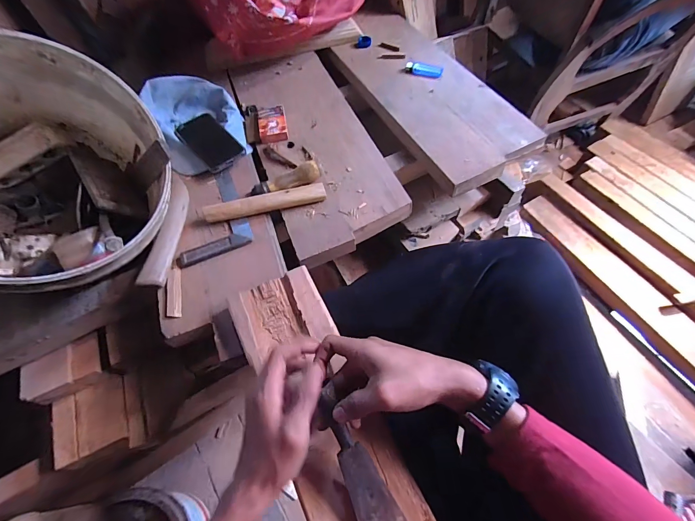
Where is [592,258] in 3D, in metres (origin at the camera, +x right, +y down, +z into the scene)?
(0.858, -0.008, 1.184)

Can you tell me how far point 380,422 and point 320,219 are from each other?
1.054 ft

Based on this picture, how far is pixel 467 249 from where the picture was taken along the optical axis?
0.387 meters

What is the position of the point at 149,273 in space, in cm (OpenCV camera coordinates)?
(-29.2, 1.8, 50.0)

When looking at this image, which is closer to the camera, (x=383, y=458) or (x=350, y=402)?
(x=350, y=402)

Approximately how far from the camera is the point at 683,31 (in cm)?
122.2

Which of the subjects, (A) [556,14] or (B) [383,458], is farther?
(A) [556,14]

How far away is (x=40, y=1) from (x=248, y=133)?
0.550 meters

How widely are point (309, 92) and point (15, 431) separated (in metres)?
1.300

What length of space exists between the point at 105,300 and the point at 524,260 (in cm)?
61.1

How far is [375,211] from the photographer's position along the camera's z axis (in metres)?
0.564

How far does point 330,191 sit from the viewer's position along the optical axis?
23.16 inches

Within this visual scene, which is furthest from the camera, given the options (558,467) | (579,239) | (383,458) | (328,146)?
(579,239)

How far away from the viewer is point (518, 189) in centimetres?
68.8

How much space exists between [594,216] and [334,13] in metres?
1.109

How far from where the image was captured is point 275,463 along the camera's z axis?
0.298 meters

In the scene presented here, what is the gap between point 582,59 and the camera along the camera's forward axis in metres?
1.116

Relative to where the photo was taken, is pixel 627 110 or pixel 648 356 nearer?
pixel 648 356

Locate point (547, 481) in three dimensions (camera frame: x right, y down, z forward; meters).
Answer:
(0.171, 0.189, 0.289)

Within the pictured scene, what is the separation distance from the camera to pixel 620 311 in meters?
1.131

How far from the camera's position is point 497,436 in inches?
12.15

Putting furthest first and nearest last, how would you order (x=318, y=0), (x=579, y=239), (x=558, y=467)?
(x=579, y=239)
(x=318, y=0)
(x=558, y=467)

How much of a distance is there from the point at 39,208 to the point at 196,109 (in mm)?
343
